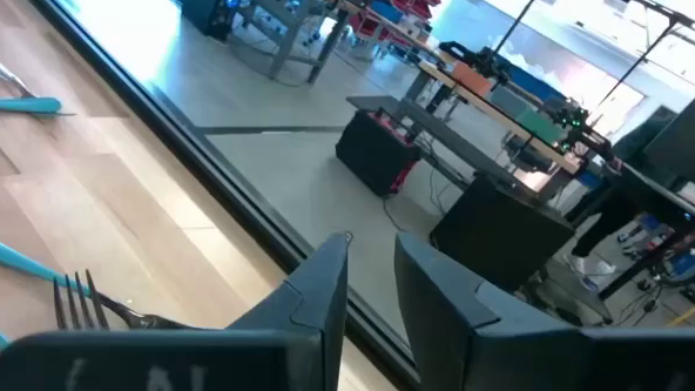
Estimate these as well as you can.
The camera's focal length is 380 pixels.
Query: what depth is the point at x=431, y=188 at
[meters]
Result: About 3.165 m.
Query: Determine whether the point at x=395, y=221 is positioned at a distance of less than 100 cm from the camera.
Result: Nope.
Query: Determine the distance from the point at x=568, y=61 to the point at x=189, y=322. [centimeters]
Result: Around 442.0 cm, point to point.
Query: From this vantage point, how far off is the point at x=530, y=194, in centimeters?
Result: Estimated at 224.7 cm.
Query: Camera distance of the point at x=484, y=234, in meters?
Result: About 2.139 m from the camera.
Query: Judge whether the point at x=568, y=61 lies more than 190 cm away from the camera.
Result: Yep.
